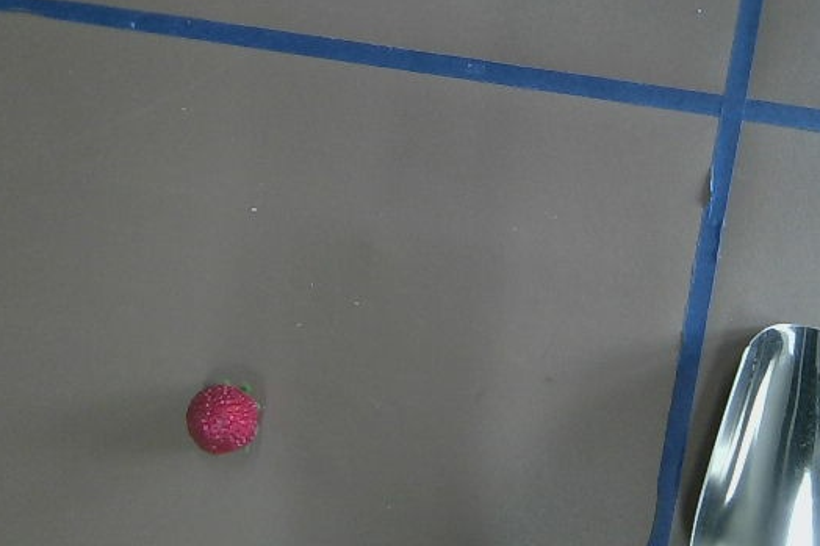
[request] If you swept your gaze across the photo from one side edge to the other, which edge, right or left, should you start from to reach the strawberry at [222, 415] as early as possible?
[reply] Left.
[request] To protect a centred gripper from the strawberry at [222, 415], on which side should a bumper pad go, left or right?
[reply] Left.
